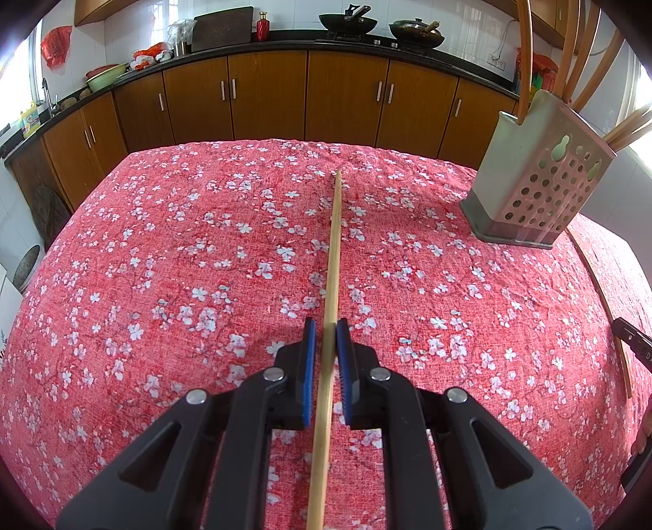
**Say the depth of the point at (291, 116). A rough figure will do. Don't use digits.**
one hundred eight centimetres

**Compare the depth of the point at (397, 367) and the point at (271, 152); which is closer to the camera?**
the point at (397, 367)

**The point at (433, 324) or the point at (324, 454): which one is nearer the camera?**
the point at (324, 454)

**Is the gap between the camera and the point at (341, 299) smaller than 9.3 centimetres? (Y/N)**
N

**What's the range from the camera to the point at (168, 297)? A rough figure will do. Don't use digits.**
thirteen centimetres

